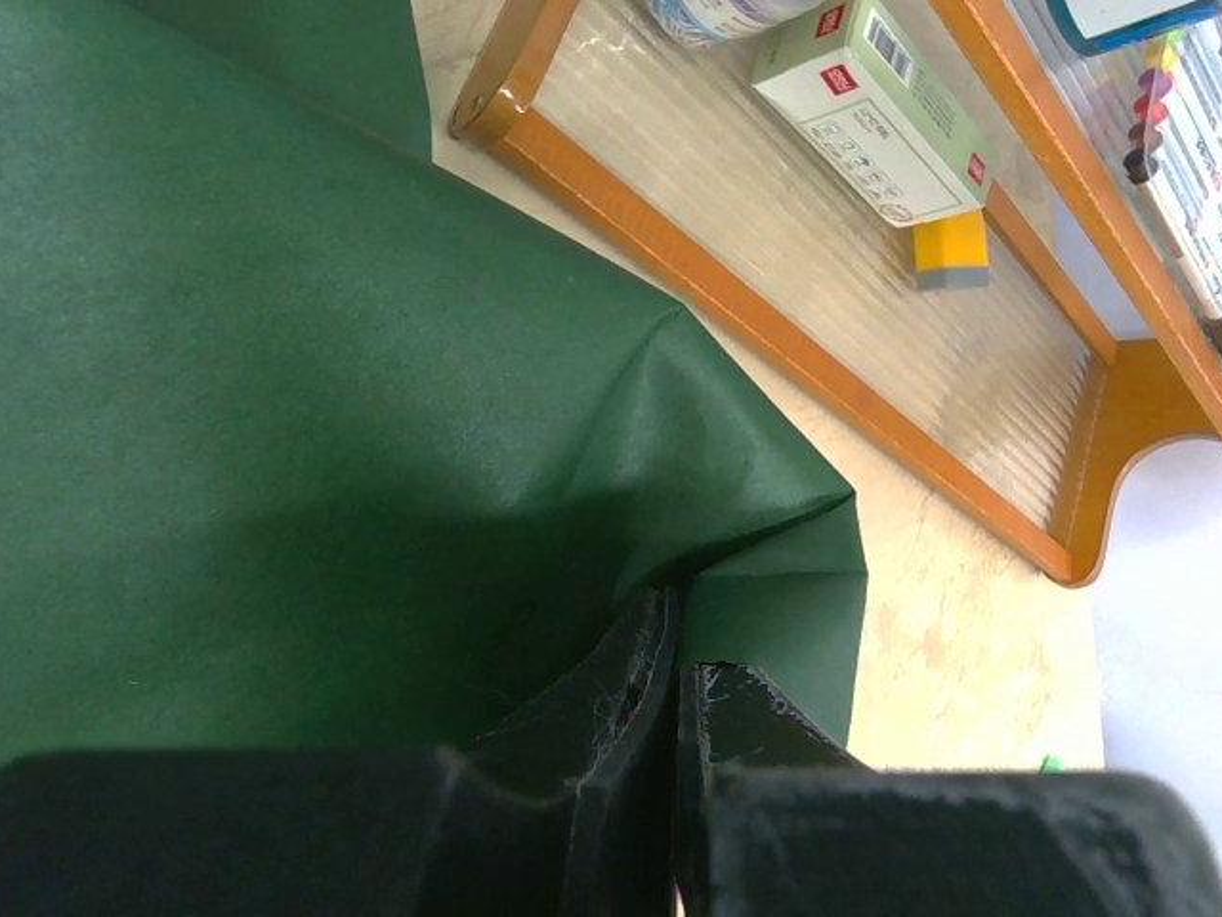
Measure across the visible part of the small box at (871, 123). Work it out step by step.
Actual size ≈ 5.8 cm
Edge pixels: (830, 164), (927, 69)
Apparent size = √((927 − 830)² + (164 − 69)²) = 136 px
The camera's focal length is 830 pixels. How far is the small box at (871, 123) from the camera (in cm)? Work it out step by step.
Distance = focal length × actual size ÷ apparent size = 830 × 5.8 ÷ 136 = 35.4 cm
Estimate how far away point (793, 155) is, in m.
0.396
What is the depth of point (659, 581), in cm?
15.2
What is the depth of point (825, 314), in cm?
41.7
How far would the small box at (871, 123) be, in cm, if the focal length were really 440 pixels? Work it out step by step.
Distance = focal length × actual size ÷ apparent size = 440 × 5.8 ÷ 136 = 18.8 cm
